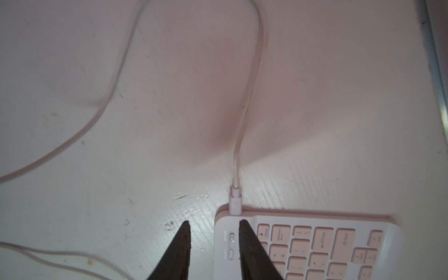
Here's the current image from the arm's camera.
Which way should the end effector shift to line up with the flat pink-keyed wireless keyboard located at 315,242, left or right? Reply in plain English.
In this image, the flat pink-keyed wireless keyboard located at 315,242 sits on the gripper's right.
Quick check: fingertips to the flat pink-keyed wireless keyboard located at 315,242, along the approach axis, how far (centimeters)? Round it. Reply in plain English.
The along-axis distance from the fingertips to the flat pink-keyed wireless keyboard located at 315,242 works out to 2cm.
